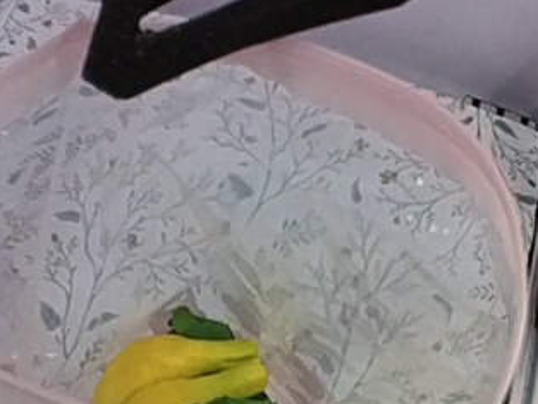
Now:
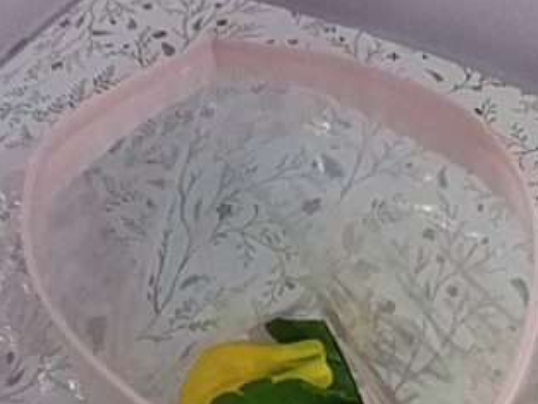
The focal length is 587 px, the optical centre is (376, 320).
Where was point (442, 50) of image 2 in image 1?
[353, 54]
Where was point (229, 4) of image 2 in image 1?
hidden
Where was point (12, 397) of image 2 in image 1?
out of view
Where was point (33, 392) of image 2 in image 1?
out of view
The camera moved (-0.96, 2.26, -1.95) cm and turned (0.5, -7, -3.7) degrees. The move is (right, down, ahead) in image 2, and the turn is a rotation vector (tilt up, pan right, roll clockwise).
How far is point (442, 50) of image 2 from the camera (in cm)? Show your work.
Same point in image 1: (353, 54)
Lens distortion: too large to triangulate
Depth by eye ≈ 66.7 cm
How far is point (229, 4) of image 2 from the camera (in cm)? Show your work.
Same point in image 1: hidden, so can't triangulate
Depth by eye ≈ 63.7 cm
